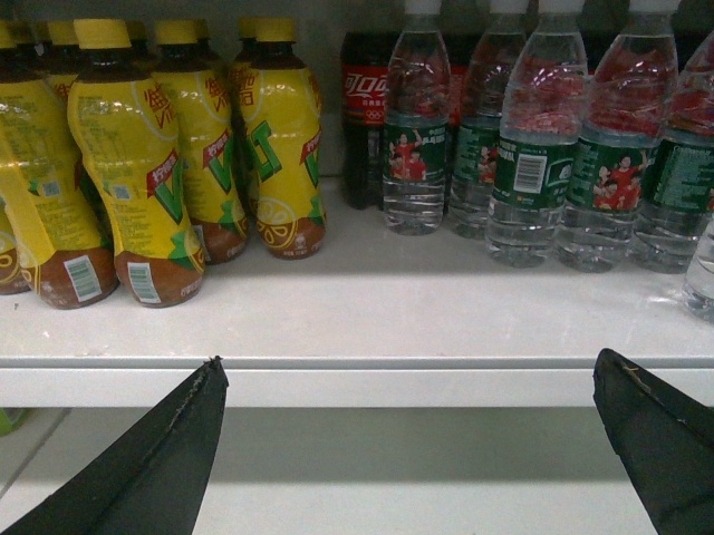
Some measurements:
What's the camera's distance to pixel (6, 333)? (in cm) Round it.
Looks like 33cm.
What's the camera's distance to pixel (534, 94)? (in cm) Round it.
Looks like 35cm.
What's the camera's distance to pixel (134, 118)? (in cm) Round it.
Looks like 29cm.
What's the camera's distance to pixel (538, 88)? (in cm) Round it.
Looks like 34cm.
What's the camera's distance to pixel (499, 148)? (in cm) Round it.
Looks like 39cm.
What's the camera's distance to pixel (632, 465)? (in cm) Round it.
Looks like 9cm.
